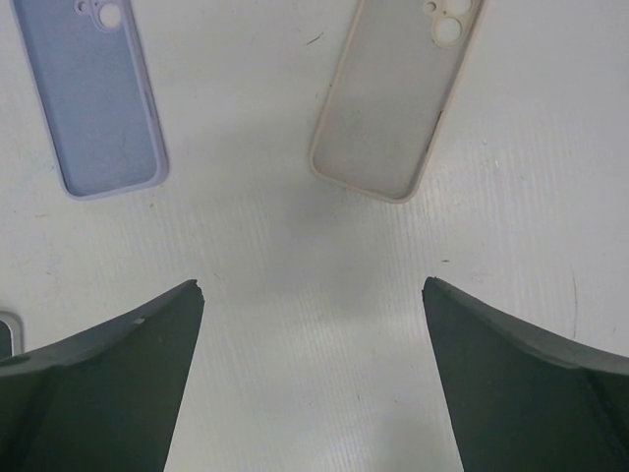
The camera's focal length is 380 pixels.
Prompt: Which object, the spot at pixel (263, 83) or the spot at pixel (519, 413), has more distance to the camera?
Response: The spot at pixel (263, 83)

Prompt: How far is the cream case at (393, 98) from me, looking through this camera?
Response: 25.0 centimetres

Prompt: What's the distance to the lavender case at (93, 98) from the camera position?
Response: 26.3 centimetres

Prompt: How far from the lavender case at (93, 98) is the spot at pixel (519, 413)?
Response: 30.0 centimetres

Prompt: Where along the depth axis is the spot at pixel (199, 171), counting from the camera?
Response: 26.6 centimetres

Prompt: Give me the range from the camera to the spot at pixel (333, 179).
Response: 26.1 centimetres

